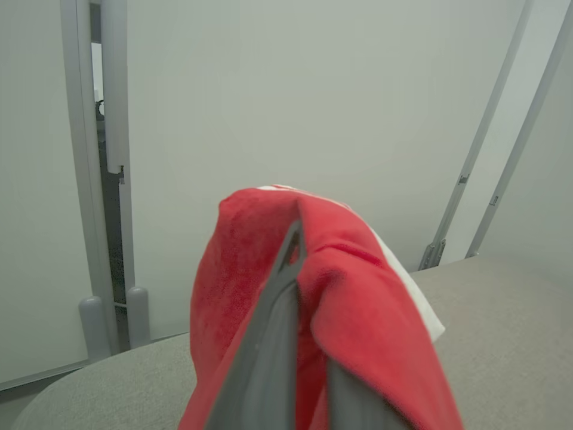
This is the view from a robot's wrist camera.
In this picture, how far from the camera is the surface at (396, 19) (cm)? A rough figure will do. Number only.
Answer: 60
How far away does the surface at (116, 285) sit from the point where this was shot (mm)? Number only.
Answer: 606
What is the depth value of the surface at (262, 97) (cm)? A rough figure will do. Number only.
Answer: 56
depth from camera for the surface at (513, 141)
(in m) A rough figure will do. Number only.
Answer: 0.83
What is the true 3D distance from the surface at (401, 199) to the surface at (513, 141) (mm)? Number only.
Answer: 389
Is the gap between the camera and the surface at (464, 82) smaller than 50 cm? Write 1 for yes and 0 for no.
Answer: 0
